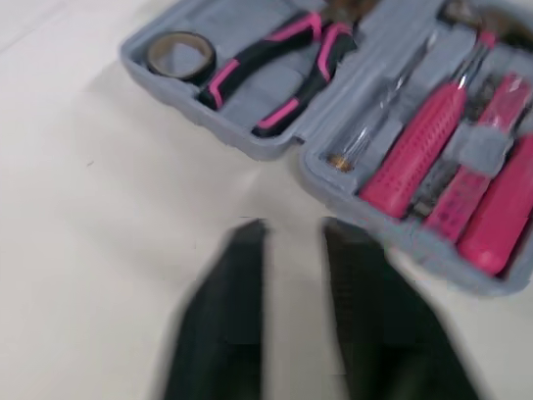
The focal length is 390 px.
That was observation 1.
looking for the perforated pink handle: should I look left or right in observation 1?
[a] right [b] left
a
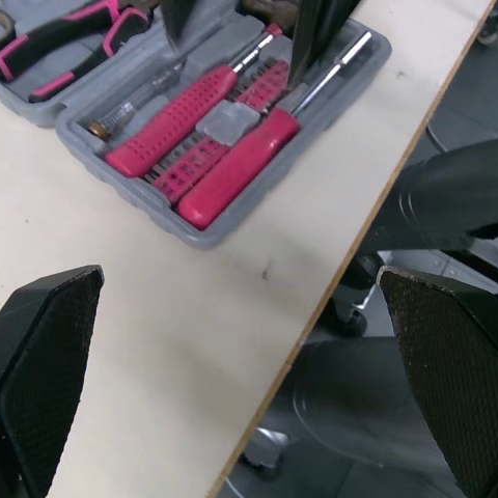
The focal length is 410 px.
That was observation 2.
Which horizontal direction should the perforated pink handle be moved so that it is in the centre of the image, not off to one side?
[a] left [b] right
b
